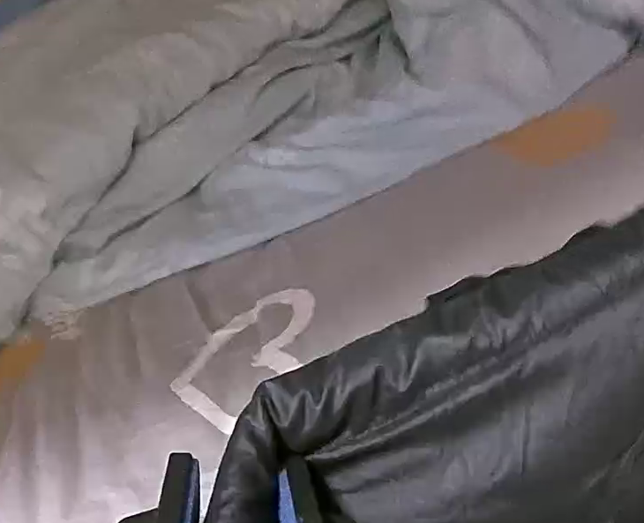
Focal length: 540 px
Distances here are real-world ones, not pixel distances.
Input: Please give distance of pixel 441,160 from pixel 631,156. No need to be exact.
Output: 17 cm or so.
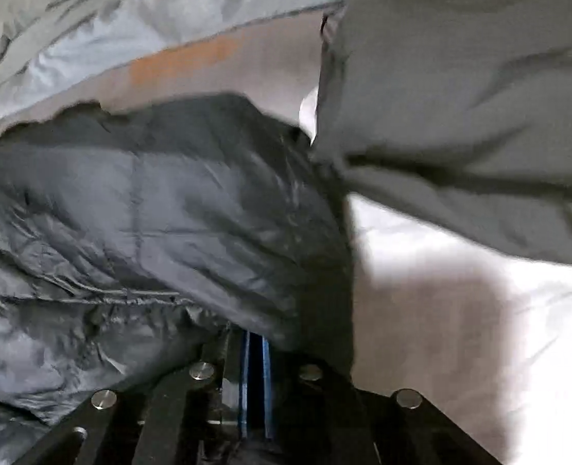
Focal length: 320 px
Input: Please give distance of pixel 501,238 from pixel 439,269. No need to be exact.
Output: 4 cm or so.
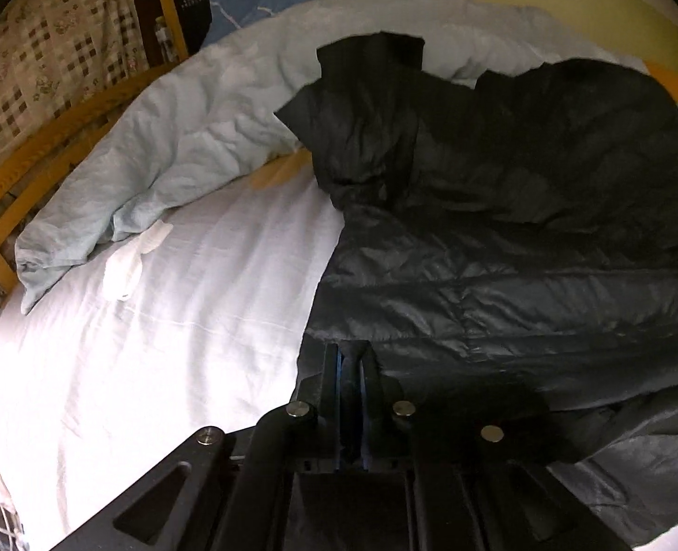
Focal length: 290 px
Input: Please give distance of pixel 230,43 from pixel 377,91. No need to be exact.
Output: 38 cm or so.
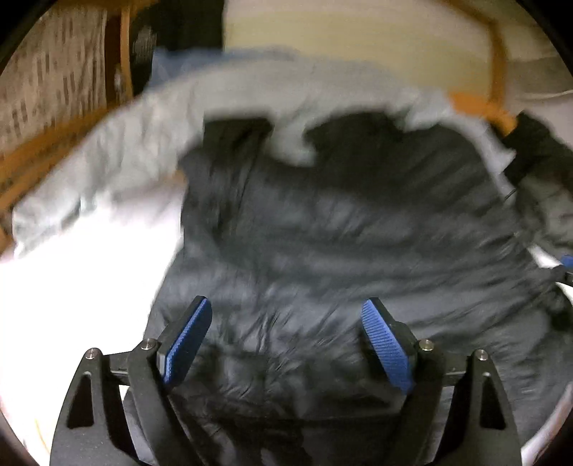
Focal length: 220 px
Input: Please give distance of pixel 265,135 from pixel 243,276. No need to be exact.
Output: 33 cm or so.
